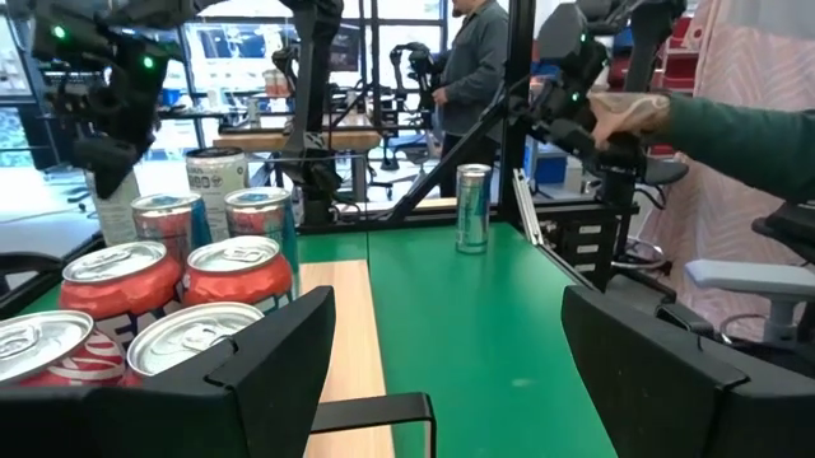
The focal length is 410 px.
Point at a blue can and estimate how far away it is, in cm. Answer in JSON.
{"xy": [259, 205], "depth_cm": 32.9}
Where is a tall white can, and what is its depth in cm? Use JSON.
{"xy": [217, 164], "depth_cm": 39.9}
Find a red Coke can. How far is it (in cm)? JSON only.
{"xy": [57, 354], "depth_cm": 16.7}
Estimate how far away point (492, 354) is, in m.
0.437
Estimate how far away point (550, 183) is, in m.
4.648
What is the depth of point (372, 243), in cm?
73.6
